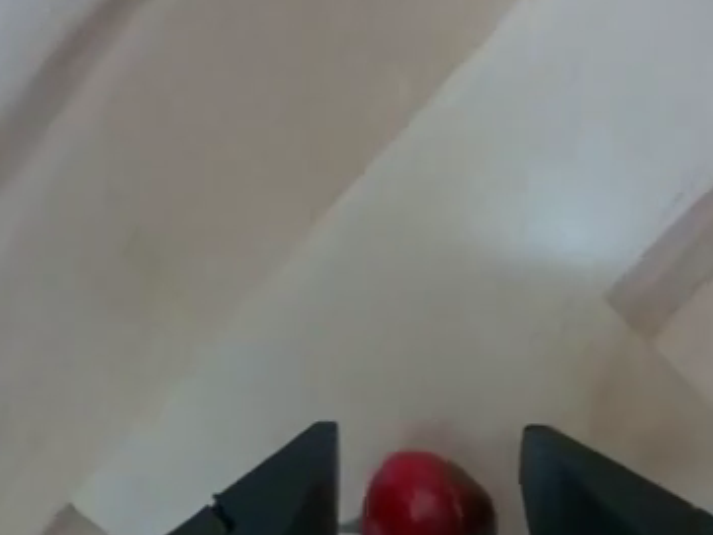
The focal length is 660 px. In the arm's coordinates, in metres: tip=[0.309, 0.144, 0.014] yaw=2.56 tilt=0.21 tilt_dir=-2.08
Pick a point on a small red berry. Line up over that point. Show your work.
Small red berry: pixel (426, 521)
Spot straight below the gripper: (431, 447)
Error right in the image ≈ -0.001 m
Error up in the image ≈ -0.010 m
Image right, in the arm's axes = (cos(yaw), sin(yaw)) = (cos(2.56), sin(2.56)) = (-0.836, 0.549)
Image up, in the arm's axes = (-sin(yaw), cos(yaw)) = (-0.549, -0.836)
Move = error right * image right + error up * image up = -0.001 * (-0.836, 0.549) + (-0.010) * (-0.549, -0.836) = (0.006, 0.008) m
Goal = tip + move = (0.309, 0.144) + (0.006, 0.008) = (0.315, 0.152) m
Length of the move = sqrt(0.006^2 + 0.008^2) = 0.010 m
Lined up to begin with (within 0.02 m)? 0.010 < 0.02, so yes
